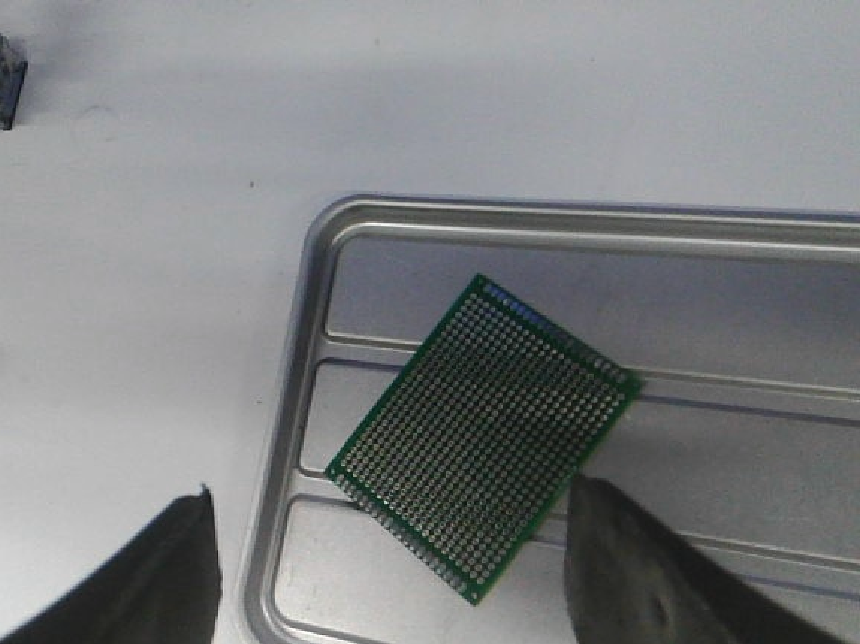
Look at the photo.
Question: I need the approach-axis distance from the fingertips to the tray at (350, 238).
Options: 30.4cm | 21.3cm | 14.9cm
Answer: 14.9cm

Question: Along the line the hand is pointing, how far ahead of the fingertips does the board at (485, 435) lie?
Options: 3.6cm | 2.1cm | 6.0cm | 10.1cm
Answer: 10.1cm

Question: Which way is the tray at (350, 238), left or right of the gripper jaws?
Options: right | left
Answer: left

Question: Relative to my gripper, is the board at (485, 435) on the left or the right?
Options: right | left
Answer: right

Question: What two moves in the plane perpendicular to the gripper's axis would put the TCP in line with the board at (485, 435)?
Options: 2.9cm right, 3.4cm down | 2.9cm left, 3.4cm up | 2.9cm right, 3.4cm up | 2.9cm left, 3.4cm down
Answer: 2.9cm right, 3.4cm down

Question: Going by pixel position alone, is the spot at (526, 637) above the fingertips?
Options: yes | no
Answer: no

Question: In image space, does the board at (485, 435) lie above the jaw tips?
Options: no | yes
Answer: yes

